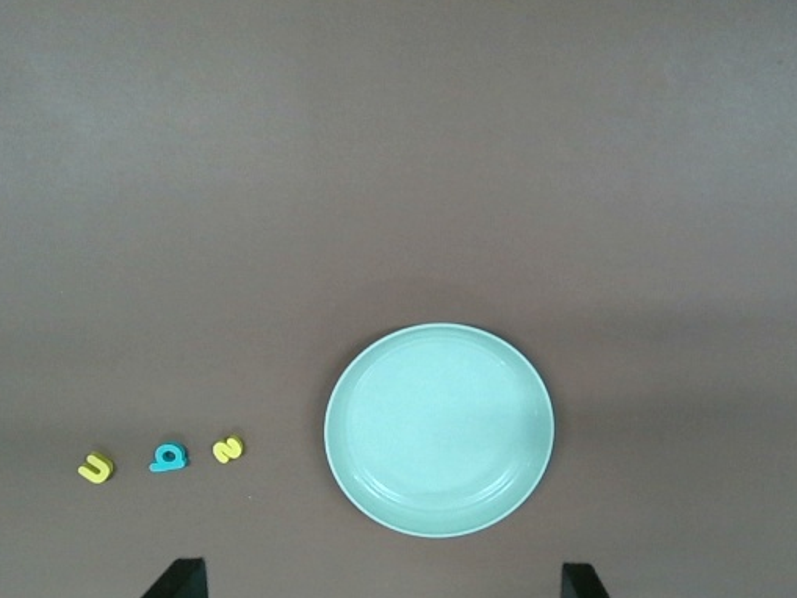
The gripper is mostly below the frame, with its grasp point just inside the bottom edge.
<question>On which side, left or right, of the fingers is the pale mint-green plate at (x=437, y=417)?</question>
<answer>Right</answer>
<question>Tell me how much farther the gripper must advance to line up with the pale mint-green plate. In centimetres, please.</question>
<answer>37.8 cm</answer>
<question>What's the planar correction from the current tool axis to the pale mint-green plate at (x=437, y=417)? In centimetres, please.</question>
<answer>2.1 cm to the right / 3.9 cm down</answer>
